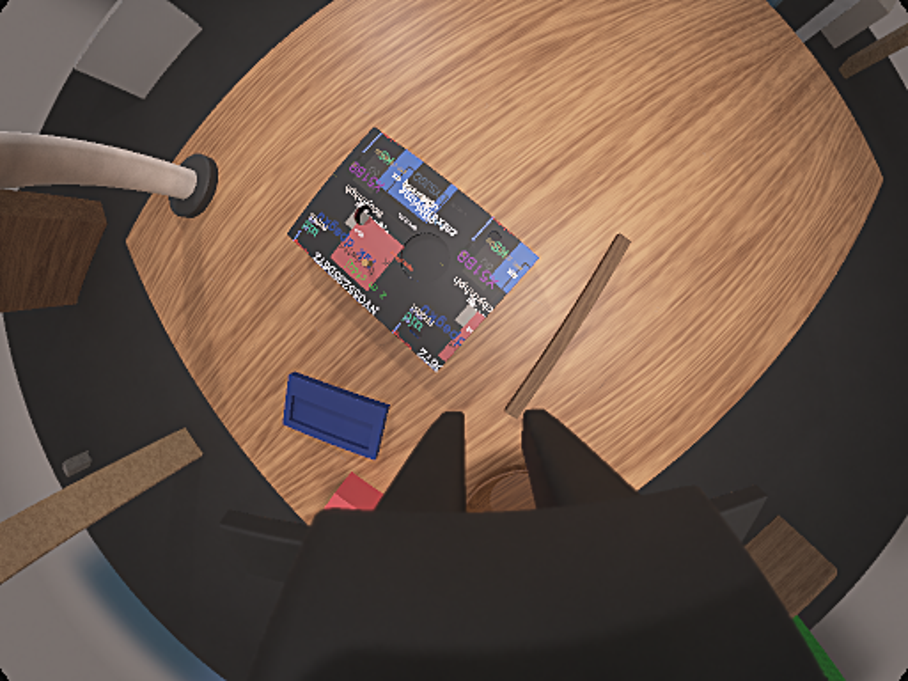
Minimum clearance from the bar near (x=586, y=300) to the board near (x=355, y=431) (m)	0.122
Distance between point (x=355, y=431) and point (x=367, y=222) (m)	0.223
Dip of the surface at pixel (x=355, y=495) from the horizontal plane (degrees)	89
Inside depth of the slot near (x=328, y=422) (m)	0.007
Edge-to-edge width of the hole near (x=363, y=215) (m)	0.019
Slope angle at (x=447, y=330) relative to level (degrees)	0
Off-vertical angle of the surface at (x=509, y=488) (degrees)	89
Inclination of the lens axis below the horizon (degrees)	80
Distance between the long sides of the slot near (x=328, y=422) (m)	0.032
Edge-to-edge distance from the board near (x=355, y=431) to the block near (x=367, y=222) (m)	0.073
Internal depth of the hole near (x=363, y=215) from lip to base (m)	0.015
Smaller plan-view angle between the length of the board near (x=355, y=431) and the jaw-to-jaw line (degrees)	17
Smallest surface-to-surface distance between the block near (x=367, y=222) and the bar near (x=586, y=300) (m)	0.057
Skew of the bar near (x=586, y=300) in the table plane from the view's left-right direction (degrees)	58
